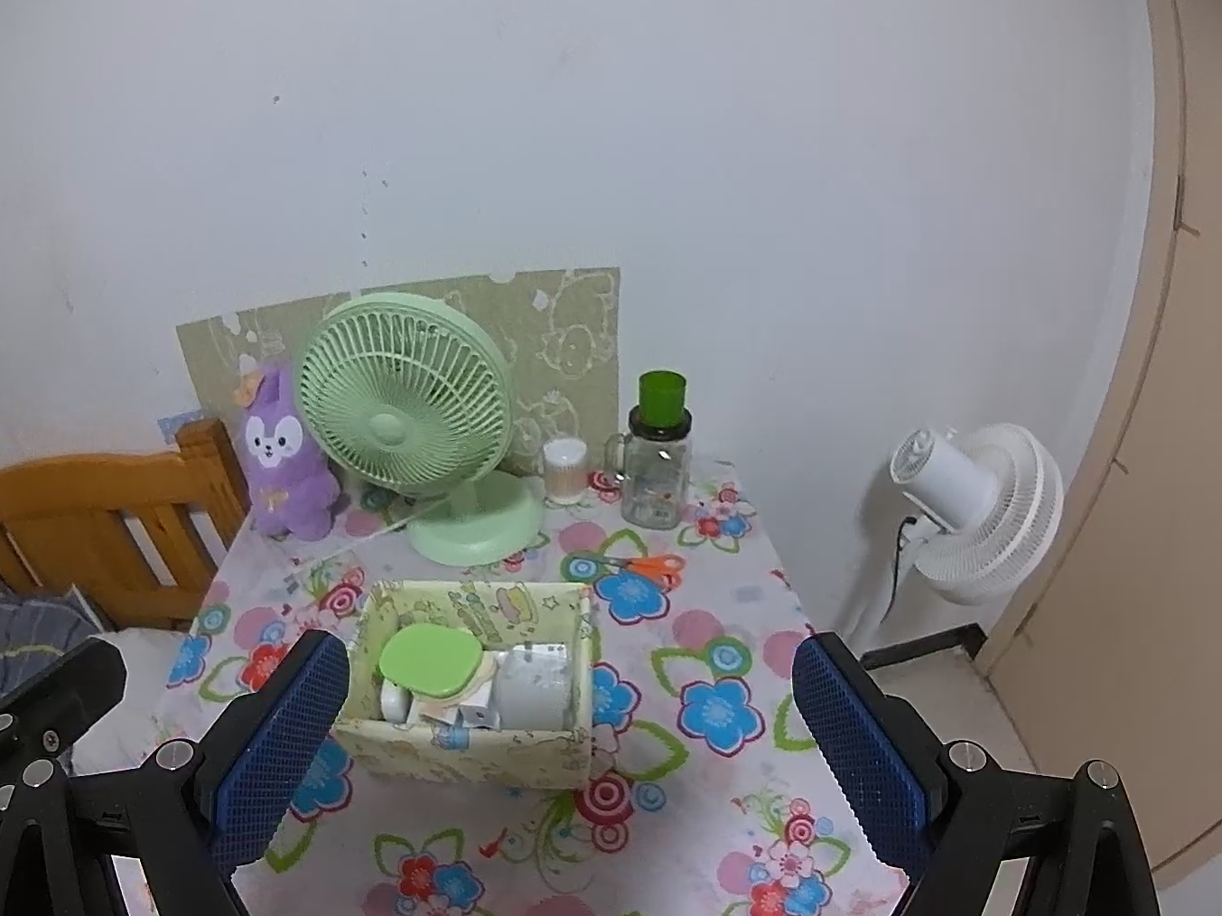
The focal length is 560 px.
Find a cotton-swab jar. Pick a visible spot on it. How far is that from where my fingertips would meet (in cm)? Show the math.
Where the fingertips would meet: at (574, 633), depth ≈ 12.9 cm
Cotton-swab jar: at (565, 472), depth ≈ 69.6 cm
Ahead = object depth - fingertip depth = 69.6 - 12.9 = 56.7 cm
Right of the fingertips ≈ -0.6 cm
Down from the fingertips ≈ -4.6 cm
Straight-line distance = √(ahead² + right² + down²) = √(56.7² + (-0.6)² + (-4.6)²) = 56.9 cm
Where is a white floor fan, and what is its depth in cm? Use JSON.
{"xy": [981, 509], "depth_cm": 64.6}
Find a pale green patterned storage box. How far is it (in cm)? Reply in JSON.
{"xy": [466, 752], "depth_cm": 36.7}
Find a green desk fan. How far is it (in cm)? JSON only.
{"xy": [421, 423], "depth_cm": 47.7}
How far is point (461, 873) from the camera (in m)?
0.351
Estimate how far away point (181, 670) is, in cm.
49.8
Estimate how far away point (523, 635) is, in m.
0.506
